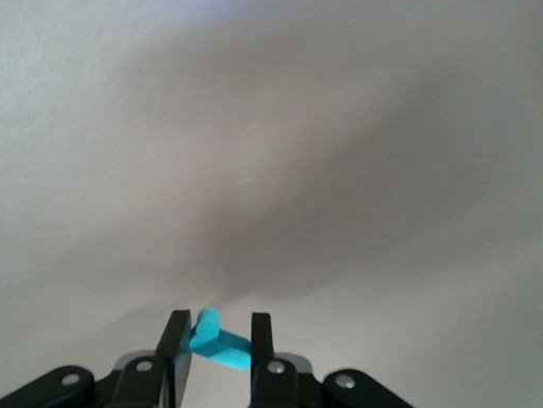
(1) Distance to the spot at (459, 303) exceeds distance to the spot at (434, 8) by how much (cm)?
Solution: 5.3 centimetres
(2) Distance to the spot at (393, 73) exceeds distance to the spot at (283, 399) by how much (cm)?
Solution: 6.1 centimetres
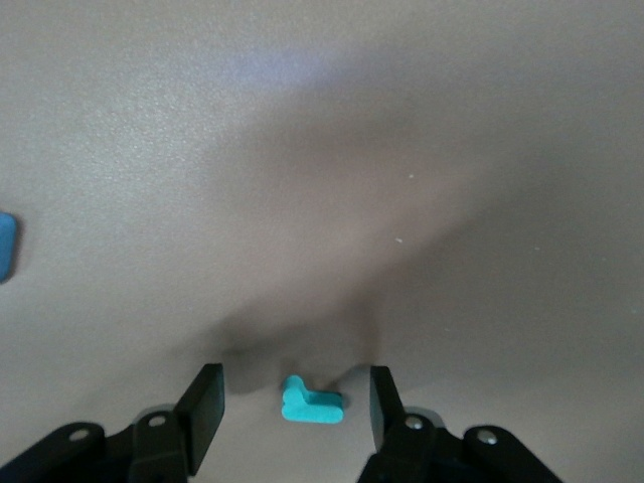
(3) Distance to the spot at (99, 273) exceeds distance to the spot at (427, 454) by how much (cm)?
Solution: 5.0 centimetres
